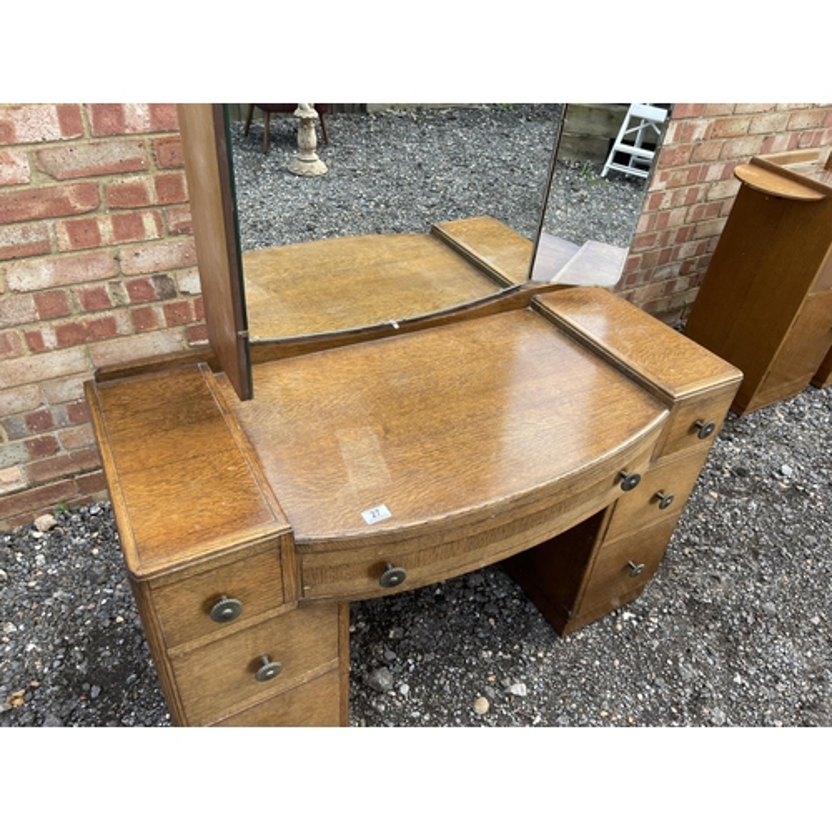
Find the depth of the drawer front near (460, 541).
[A] 4.07m
[B] 1.55m
[C] 2.51m
[D] 0.96m
[B] 1.55m
Kindly provide the distance between the mirror near (401, 225) and the brick near (92, 158).
[A] 0.58m
[B] 1.07m
[A] 0.58m
Can you tell how much farther the camera is from the mirror near (401, 225) than from the oak dressing table near (391, 465)?
[A] 0.20m
[B] 0.29m
[B] 0.29m
How far is the brick near (92, 158) from where the picture was taken?
[A] 2.96m
[B] 0.99m
[C] 0.57m
[D] 1.71m
[D] 1.71m
